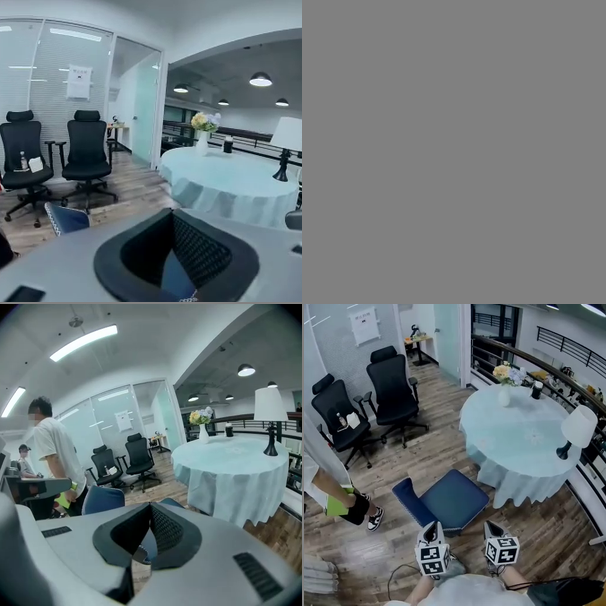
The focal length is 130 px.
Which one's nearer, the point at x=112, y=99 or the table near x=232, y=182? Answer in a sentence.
Comparing the point at x=112, y=99 and the table near x=232, y=182, the smaller distance from the camera belongs to the table near x=232, y=182.
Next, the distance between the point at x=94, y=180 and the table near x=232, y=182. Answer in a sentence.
The point at x=94, y=180 and the table near x=232, y=182 sit about 177cm from each other.
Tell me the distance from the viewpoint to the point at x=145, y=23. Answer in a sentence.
From the look of it, the point at x=145, y=23 is 191cm from the camera.
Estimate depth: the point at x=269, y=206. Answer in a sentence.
Measured from the camera, the point at x=269, y=206 is 44cm away.
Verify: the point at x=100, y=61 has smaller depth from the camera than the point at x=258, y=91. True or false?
True
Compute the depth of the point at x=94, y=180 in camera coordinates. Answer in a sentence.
In camera coordinates, the point at x=94, y=180 has a depth of 187cm.
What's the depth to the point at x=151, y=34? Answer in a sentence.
From the viewpoint of this photo, the point at x=151, y=34 is 203cm away.
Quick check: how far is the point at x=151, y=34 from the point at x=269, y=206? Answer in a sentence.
The Euclidean distance from the point at x=151, y=34 to the point at x=269, y=206 measures 294cm.
